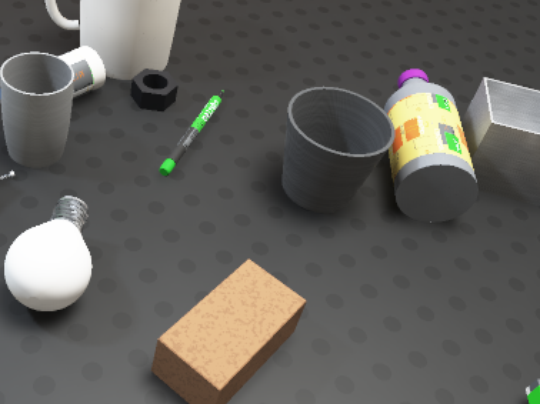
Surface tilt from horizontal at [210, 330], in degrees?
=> About 0°.
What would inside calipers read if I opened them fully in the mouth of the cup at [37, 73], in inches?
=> About 2.1 inches.
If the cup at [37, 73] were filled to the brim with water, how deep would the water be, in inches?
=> About 3.1 inches.
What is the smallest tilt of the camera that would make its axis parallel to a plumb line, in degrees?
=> About 47°.
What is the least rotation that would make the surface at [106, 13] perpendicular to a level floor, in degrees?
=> About 1°.
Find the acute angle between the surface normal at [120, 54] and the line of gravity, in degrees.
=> About 87°.
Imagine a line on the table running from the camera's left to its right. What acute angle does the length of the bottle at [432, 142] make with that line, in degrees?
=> About 89°.
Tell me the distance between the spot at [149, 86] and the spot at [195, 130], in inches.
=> About 3.1 inches.
